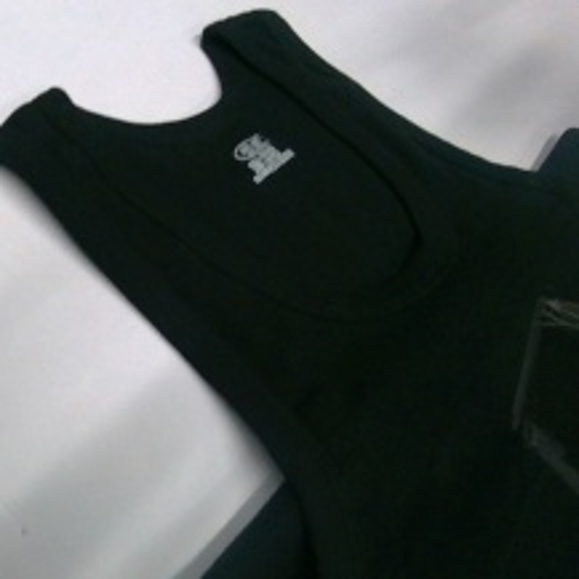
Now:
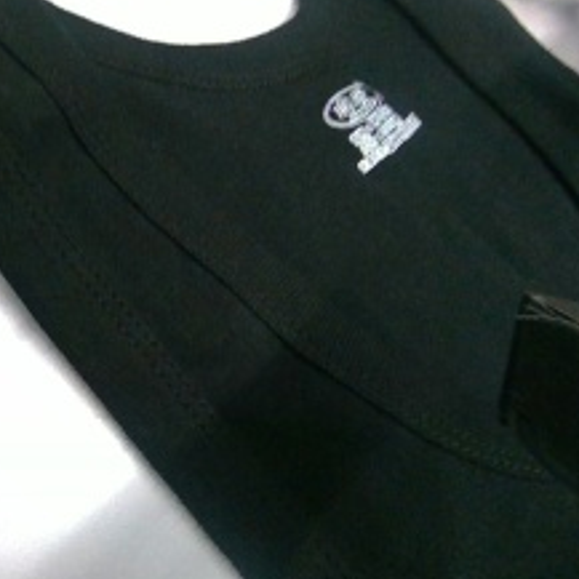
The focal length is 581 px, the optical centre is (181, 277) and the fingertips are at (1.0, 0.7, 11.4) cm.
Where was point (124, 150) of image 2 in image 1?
[123, 178]
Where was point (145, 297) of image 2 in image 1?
[136, 243]
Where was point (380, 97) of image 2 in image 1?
[268, 141]
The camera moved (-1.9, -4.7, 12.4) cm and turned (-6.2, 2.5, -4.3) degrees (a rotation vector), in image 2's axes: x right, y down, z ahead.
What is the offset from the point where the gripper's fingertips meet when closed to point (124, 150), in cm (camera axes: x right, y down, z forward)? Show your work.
Match in image 1: (123, 178)
Lens distortion: small
Corrected for the turn = (123, 178) rotated by (6.2, -2.5, 4.3) degrees = (106, 106)
Shift in y = 106 - 150 = -44 px
Pixels from centre = 106 - 277 = -171 px
Depth = (focal length * move down - pixels from centre * move ahead) / shift = (581 * (-4.7) - (-171) * 12.4) / (-44) = (-2730.7 - (-2120.4)) / (-44) = -610.3 / (-44) = 13.9 cm
Right of the camera = (x - centre x) * depth / focal length = (124 - 181) * 13.9 / 581 = -1.4 cm
Down from the camera = (y - centre y) * depth / focal length = (150 - 277) * 13.9 / 581 = -3.0 cm
From the fingertips = (right, down, depth) - fingertips = (-1.4, -3.0, 13.9) - (1.0, 0.7, 11.4) = (-2.4, -3.7, 2.5) cm
Between the fingers? no
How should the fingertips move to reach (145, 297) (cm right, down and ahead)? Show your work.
Match in image 1: (136, 243)
Lens distortion: small
Corrected for the turn = (136, 243) rotated by (6.2, -2.5, 4.3) degrees = (115, 175)
Shift in y = 175 - 297 = -122 px
Pixels from centre = 175 - 277 = -102 px
Depth = (focal length * move down - pixels from centre * move ahead) / shift = (581 * (-4.7) - (-102) * 12.4) / (-122) = (-2730.7 - (-1264.8)) / (-122) = -1465.9 / (-122) = 12.0 cm
Right of the camera = (x - centre x) * depth / focal length = (145 - 181) * 12.0 / 581 = -0.7 cm
Down from the camera = (y - centre y) * depth / focal length = (297 - 277) * 12.0 / 581 = 0.4 cm
From the fingertips = (right, down, depth) - fingertips = (-0.7, 0.4, 12.0) - (1.0, 0.7, 11.4) = (-1.7, -0.3, 0.6) cm
Between the fingers? maybe
